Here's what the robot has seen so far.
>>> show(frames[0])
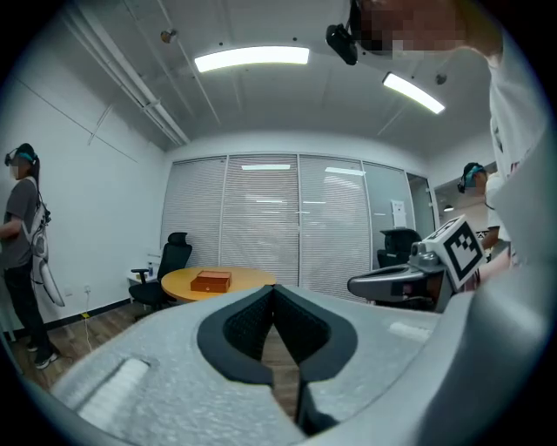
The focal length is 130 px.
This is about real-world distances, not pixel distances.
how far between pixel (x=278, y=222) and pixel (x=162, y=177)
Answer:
approx. 2.26 metres
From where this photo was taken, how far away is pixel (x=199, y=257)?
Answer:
approx. 1.73 metres
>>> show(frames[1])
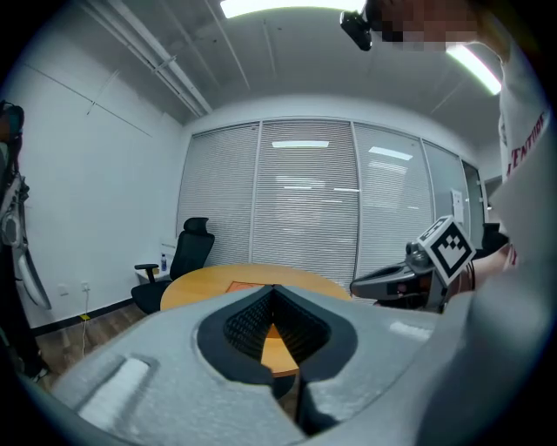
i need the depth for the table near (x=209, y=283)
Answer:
approx. 0.68 metres
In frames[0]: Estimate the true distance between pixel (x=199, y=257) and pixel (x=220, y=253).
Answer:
approx. 0.35 metres
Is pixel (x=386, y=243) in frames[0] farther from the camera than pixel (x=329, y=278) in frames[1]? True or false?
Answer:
false
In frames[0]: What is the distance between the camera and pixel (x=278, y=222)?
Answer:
approx. 1.80 metres
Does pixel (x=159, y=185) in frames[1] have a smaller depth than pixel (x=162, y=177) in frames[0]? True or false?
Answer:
true
